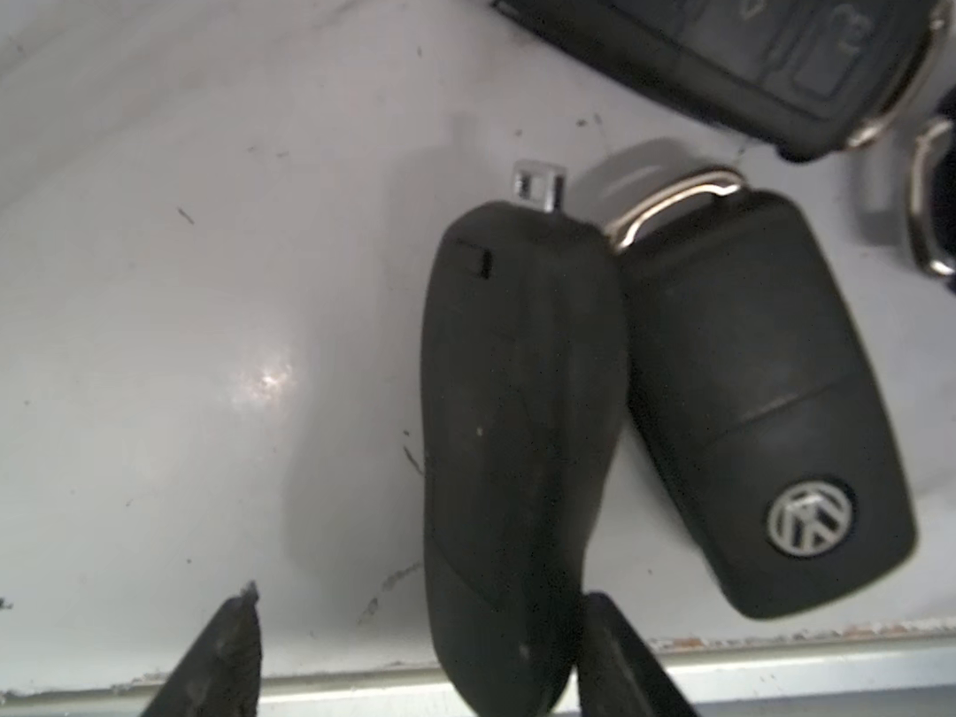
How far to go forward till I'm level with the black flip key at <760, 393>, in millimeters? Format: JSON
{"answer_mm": 7}
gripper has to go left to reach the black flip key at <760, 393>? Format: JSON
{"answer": false}
